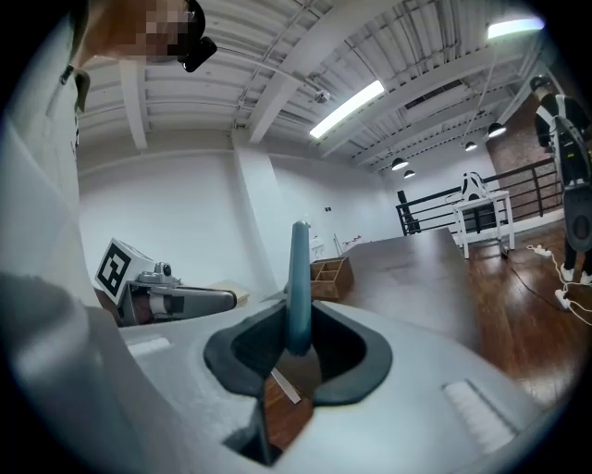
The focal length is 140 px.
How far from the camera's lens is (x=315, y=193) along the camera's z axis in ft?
9.820

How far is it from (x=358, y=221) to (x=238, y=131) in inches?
137.87

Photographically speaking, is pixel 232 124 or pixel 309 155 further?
pixel 309 155

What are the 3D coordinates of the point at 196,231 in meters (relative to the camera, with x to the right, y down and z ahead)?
(-1.325, -0.026, 1.576)

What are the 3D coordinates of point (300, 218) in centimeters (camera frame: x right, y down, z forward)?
(1.9, -29.9, 261.3)

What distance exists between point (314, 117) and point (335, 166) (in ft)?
5.569

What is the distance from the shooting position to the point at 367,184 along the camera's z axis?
184.30 inches

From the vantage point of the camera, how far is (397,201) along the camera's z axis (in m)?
5.120

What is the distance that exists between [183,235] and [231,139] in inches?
66.31

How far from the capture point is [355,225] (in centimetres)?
361.6

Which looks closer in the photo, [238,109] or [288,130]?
[238,109]

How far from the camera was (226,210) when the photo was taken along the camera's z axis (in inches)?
72.93

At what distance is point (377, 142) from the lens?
3557 millimetres

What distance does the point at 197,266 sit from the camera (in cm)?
151.0

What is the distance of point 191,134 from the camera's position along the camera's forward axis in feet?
5.147

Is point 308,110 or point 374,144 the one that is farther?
point 374,144

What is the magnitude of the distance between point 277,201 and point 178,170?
5.021 feet

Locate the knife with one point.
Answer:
(298, 279)
